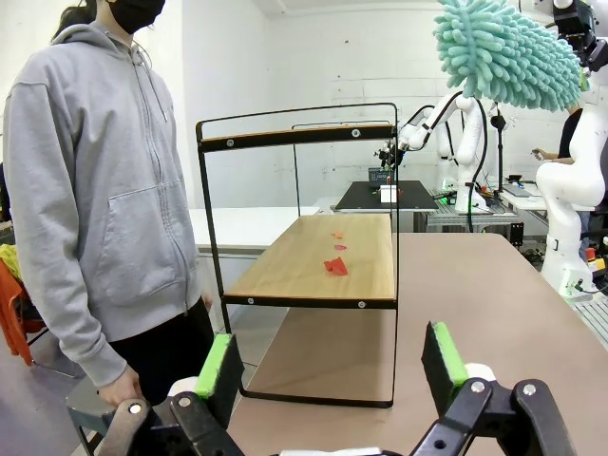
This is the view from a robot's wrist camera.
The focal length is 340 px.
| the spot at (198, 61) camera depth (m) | 1.93 |
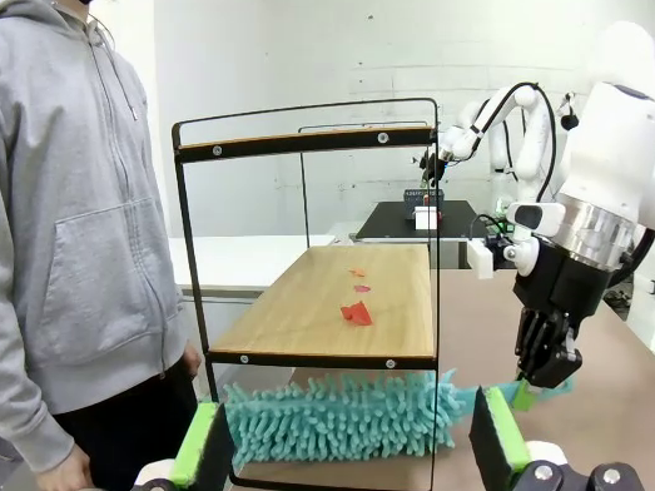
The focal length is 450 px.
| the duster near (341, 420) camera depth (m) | 0.46 |
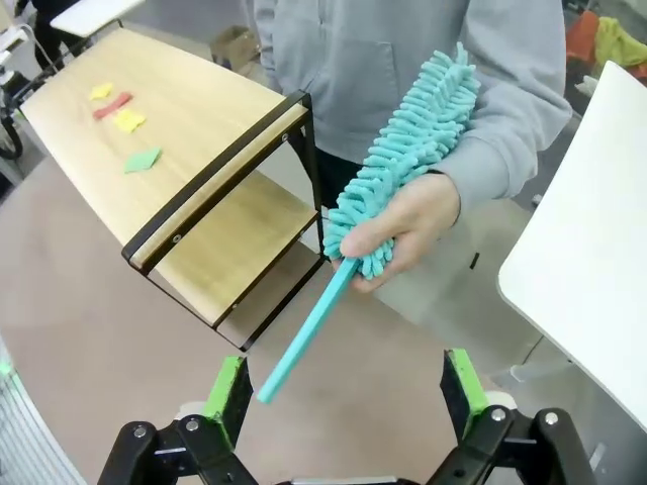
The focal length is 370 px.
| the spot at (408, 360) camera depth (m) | 0.54 |
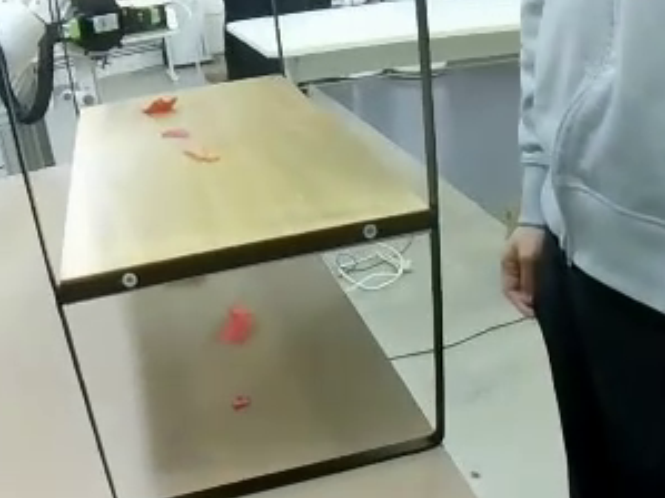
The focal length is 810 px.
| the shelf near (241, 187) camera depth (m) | 0.48 |
